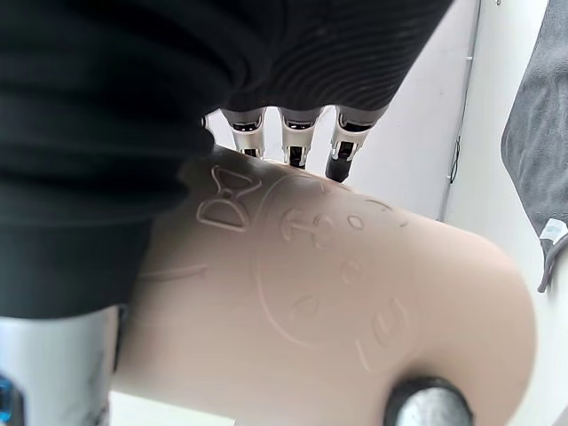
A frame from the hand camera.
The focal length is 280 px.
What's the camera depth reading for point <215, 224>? 3.4 in
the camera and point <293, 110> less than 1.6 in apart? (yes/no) No
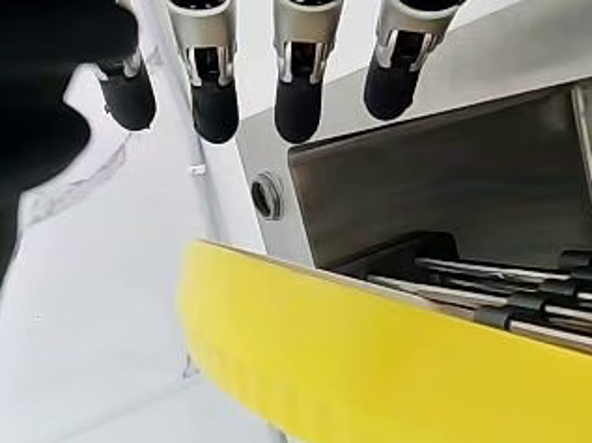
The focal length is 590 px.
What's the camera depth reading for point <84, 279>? 17.5 in
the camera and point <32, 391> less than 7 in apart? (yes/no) No
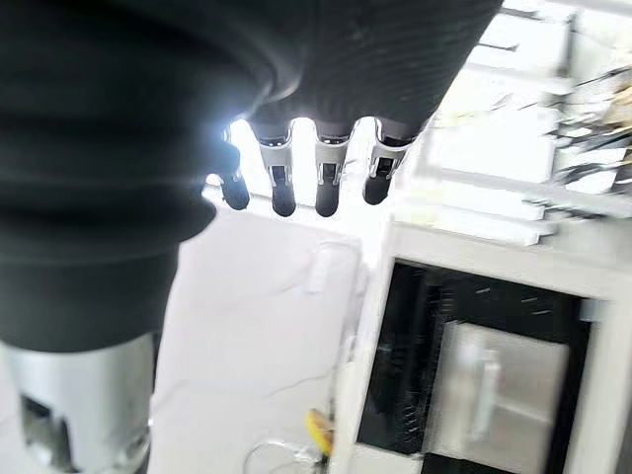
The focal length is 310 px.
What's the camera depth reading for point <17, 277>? 2.4 in
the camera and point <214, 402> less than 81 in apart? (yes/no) Yes
